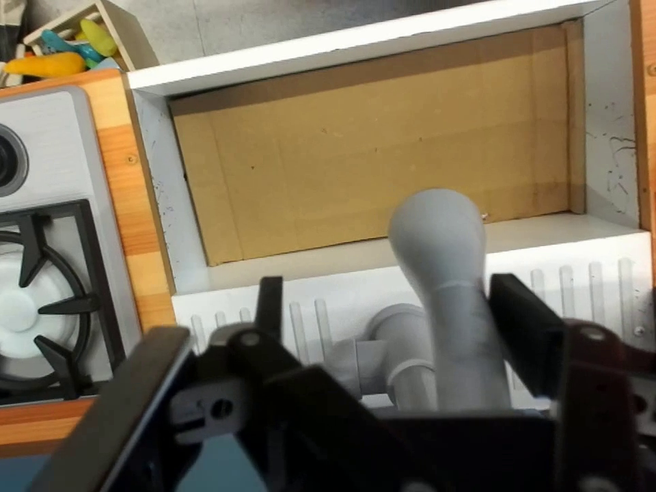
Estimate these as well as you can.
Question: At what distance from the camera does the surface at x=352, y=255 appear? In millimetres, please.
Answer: Around 405 mm.

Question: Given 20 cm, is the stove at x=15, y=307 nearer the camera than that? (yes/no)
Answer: no

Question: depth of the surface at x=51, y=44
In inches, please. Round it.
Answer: About 29 in from the camera.

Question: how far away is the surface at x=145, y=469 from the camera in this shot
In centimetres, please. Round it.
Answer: Depth: 9 cm.

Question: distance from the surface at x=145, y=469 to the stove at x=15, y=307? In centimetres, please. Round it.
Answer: Straight line: 31 cm.

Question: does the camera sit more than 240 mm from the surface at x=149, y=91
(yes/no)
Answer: yes

